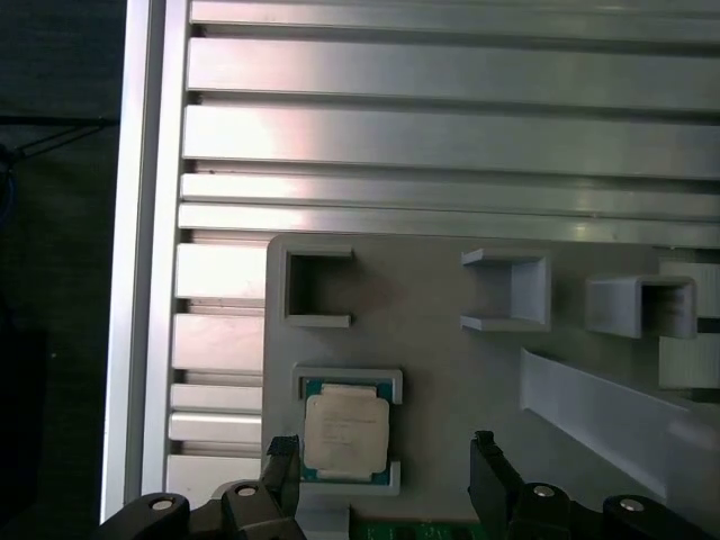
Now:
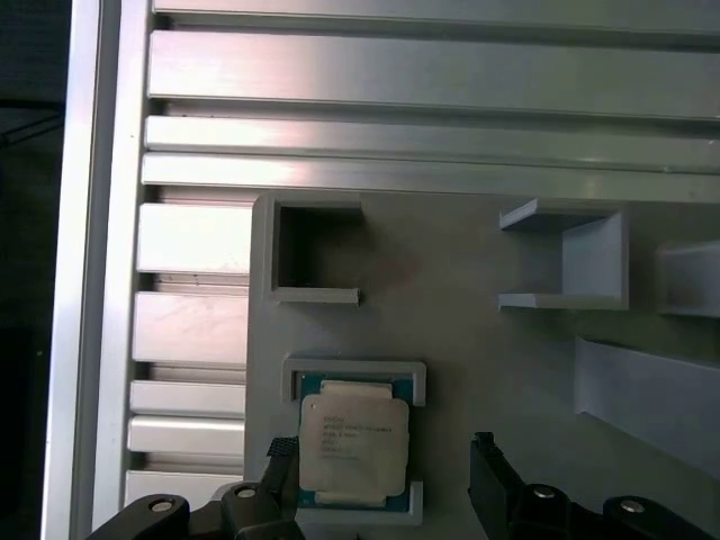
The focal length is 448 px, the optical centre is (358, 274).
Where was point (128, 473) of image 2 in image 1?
[169, 457]
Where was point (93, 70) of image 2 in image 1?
[140, 137]
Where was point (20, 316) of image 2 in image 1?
[35, 320]
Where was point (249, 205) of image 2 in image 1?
[264, 244]
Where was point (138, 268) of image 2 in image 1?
[176, 295]
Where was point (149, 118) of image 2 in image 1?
[184, 175]
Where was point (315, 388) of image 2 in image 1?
[317, 390]
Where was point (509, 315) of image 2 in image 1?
[468, 333]
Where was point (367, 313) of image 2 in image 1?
[357, 331]
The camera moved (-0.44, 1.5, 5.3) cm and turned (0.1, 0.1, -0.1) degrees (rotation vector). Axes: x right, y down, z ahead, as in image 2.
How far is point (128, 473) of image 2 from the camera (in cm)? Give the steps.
Same point in image 1: (169, 457)
Lens distortion: small
Without the rotation = (169, 457) rotated by (-0.1, -0.1, 0.1) degrees = (168, 458)
Parallax in x = 168 - 128 = 40 px
Pixels from centre = 168 - 358 = -190 px
Depth = (focal length · move right - pixels from centre · move ahead) / parallax = (448 · (-0.44) - (-190) · 5.3) / 40 = (-197.12 - (-1007)) / 40 = 809.88 / 40 = 20.2 cm
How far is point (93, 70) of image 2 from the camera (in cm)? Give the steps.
Same point in image 1: (140, 137)
Lens distortion: small
Without the rotation = (140, 137) rotated by (-0.1, -0.1, 0.1) degrees = (139, 137)
Parallax in y = 137 - 70 = 67 px
Pixels from centre = 137 - 274 = -137 px
Depth = (focal length · move down - pixels from centre · move ahead) / parallax = (448 · 1.5 - (-137) · 5.3) / 67 = (672 - (-726.1)) / 67 = 1398.1 / 67 = 20.9 cm
